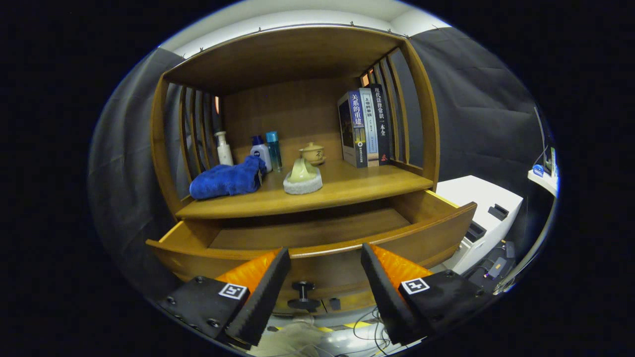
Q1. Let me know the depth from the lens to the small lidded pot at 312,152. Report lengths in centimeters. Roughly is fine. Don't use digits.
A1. fifty centimetres

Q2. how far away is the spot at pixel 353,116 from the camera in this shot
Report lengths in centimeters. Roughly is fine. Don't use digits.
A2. thirty-nine centimetres

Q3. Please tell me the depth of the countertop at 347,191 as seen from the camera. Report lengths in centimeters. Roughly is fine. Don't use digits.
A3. twenty-nine centimetres

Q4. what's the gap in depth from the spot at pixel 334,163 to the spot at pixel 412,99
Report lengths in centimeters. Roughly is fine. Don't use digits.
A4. nineteen centimetres

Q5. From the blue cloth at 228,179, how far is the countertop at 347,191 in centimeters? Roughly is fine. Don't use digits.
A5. twenty-five centimetres

